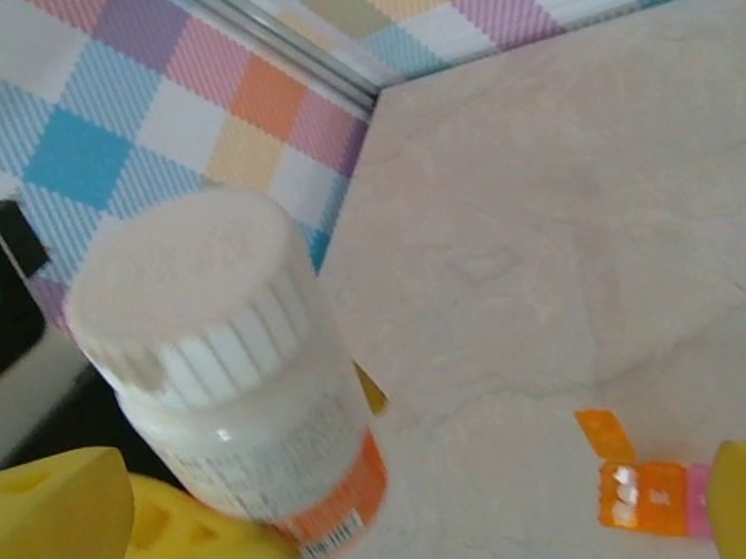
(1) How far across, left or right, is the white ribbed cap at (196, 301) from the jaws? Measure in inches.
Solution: Looks like 1.4 in to the left.
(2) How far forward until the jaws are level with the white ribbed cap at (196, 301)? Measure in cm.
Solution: Around 2.1 cm forward.
